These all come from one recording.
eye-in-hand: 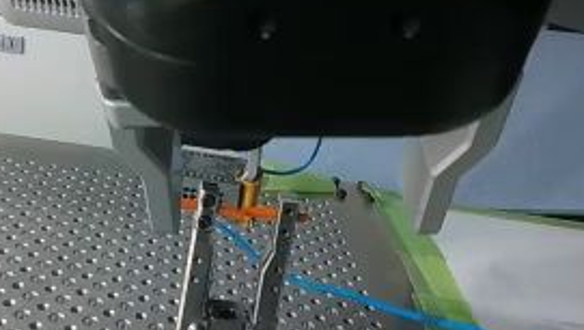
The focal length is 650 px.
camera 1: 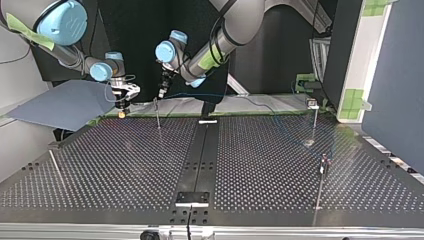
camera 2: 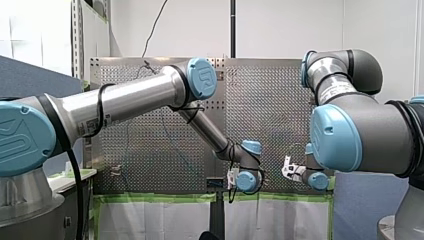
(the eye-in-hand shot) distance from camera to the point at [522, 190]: 0.776 meters
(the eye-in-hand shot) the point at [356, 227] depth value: 0.598 meters
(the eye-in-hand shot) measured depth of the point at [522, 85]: 0.985 meters
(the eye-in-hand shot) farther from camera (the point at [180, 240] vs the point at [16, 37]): The point at [16, 37]
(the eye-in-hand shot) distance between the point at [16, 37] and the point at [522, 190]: 0.784 meters
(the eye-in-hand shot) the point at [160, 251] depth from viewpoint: 0.486 meters
